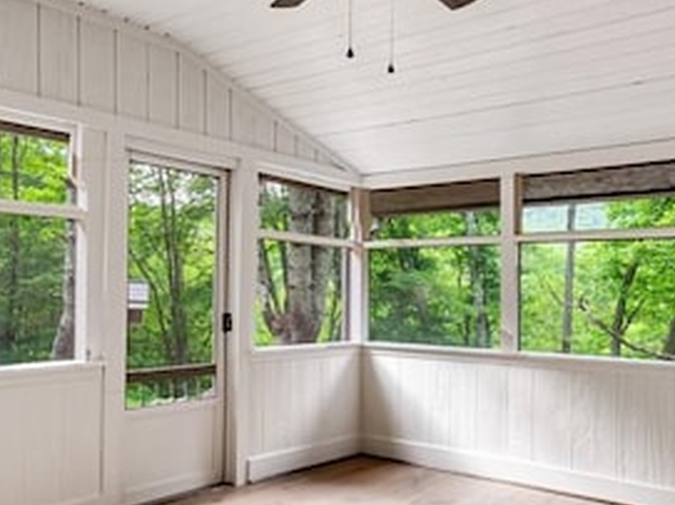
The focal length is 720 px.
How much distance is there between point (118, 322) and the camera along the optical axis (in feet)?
12.6

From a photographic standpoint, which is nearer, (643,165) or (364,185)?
(643,165)

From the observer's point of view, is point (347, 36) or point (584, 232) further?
point (584, 232)

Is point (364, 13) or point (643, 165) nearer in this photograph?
point (364, 13)

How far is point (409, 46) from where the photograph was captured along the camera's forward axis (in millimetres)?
3783

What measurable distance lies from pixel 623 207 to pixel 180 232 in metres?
2.70

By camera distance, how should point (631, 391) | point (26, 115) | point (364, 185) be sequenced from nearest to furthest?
1. point (26, 115)
2. point (631, 391)
3. point (364, 185)

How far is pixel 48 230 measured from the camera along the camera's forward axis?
3.62m

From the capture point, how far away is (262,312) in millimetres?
4806

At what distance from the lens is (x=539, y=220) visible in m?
4.79

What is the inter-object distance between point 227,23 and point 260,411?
7.84 feet

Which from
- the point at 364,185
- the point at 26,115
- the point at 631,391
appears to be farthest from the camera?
the point at 364,185

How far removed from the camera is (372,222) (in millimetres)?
5632

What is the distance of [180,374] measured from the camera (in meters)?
4.28

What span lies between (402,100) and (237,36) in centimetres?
106

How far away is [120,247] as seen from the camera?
3853mm

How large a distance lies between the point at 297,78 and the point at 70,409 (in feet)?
7.48

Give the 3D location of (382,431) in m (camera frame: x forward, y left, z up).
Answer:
(5.36, -0.33, -1.37)

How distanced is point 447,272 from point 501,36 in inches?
80.9

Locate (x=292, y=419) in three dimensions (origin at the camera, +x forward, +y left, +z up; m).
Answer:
(4.89, 0.32, -1.16)

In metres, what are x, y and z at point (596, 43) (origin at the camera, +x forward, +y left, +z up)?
(3.53, -1.22, 0.98)

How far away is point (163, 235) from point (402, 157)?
1.84m

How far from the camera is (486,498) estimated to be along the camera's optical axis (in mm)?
4308
